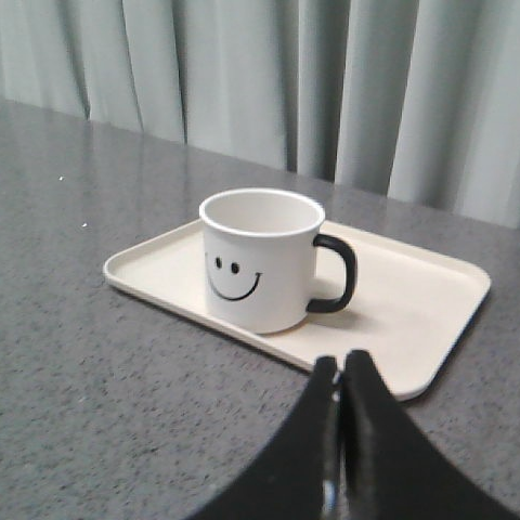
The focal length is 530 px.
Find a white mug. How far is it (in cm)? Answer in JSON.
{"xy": [262, 237], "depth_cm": 36.4}
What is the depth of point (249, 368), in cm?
37.8
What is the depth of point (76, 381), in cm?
35.2
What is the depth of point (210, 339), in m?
0.404
